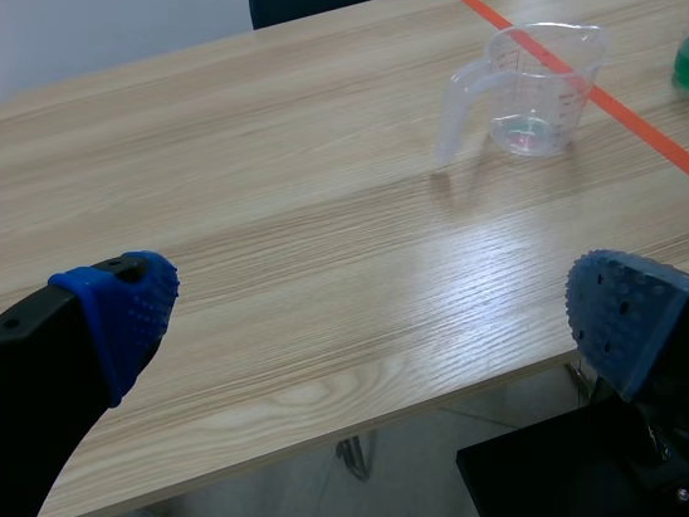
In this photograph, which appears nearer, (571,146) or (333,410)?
(333,410)

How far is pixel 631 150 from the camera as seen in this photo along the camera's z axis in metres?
0.430

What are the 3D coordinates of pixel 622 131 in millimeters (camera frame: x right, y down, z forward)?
(252, -115, 448)

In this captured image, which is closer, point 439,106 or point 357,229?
point 357,229

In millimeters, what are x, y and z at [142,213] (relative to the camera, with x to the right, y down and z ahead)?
(-187, -42, 452)

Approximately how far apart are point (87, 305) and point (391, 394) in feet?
0.813

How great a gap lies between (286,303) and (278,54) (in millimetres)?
400

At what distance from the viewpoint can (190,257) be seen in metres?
0.406

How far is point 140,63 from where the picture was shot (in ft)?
2.186

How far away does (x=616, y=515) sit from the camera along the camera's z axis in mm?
445

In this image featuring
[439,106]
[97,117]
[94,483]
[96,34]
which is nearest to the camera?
[94,483]

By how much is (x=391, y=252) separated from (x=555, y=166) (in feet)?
0.556

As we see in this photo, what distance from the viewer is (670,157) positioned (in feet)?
1.372

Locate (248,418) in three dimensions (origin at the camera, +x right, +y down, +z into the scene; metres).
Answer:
(-0.060, 0.100, 0.307)

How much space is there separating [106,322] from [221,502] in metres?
1.032

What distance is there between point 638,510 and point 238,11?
0.817 meters

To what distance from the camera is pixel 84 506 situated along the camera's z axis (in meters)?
0.281

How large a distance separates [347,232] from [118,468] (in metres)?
0.232

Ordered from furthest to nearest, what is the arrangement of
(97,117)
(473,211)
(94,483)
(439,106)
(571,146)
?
(97,117) > (439,106) > (571,146) > (473,211) > (94,483)

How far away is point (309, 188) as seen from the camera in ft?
1.469

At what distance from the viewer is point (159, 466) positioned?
29.3 centimetres

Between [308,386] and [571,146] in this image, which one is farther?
[571,146]

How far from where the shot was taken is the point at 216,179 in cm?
47.2
